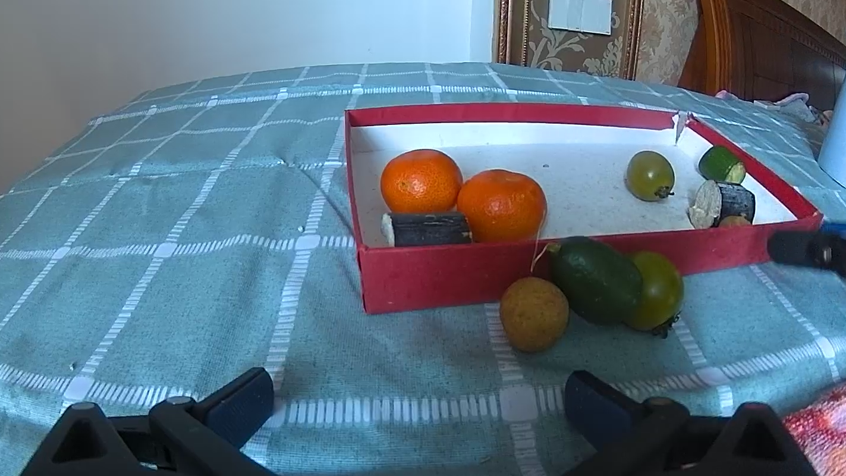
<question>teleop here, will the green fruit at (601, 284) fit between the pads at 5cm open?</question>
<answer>Yes.</answer>
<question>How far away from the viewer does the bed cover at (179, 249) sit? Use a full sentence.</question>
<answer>The distance from the camera to the bed cover at (179, 249) is 22.6cm.</answer>
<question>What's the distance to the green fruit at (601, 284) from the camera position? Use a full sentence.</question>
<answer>Seen from the camera, the green fruit at (601, 284) lies at a depth of 15.6cm.</answer>
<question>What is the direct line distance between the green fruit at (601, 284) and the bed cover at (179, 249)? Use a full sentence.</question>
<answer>A straight line from the green fruit at (601, 284) to the bed cover at (179, 249) would be 21.8cm long.</answer>
